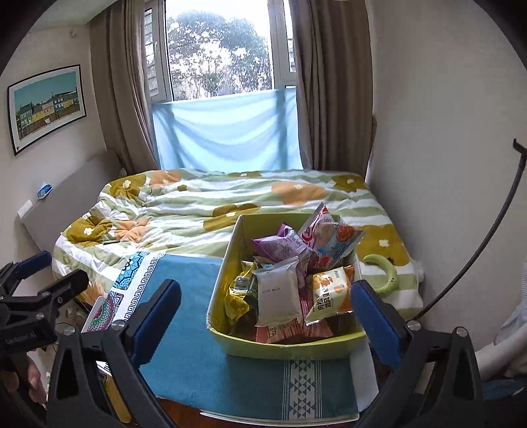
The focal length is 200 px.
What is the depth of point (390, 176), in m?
1.042
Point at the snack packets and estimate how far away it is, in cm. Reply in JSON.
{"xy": [290, 280], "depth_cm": 30.3}
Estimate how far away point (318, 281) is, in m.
0.318
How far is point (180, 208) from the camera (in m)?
1.097
